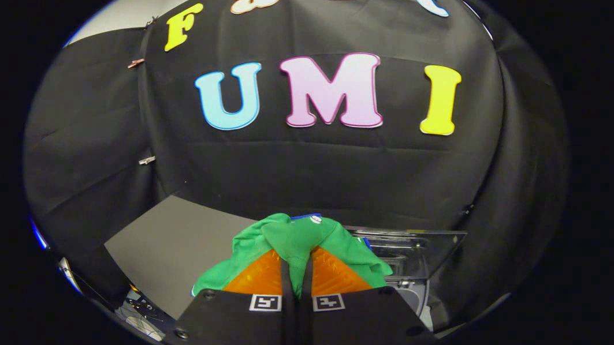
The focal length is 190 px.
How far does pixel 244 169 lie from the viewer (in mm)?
841

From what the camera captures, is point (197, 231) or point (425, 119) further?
point (425, 119)

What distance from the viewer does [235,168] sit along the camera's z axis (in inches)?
33.24

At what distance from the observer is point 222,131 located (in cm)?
74.9

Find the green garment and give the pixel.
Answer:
(295, 240)

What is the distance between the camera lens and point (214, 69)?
586mm

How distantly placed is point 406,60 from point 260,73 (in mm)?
550

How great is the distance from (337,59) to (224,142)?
617mm

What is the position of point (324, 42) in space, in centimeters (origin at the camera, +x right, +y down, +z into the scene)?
(6.6, -51.6, 48.9)

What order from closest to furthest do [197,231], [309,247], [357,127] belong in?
[309,247] < [197,231] < [357,127]

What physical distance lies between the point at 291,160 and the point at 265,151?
120 mm

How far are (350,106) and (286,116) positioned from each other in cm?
24.6

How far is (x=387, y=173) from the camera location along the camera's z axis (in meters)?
0.728

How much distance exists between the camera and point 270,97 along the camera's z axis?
639 mm

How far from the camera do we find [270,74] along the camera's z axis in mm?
586

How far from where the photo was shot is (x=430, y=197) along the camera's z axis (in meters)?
0.743

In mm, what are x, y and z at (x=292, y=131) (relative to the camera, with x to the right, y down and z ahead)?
(-55, -181, 705)

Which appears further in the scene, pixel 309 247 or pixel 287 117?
pixel 287 117

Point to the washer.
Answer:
(417, 257)
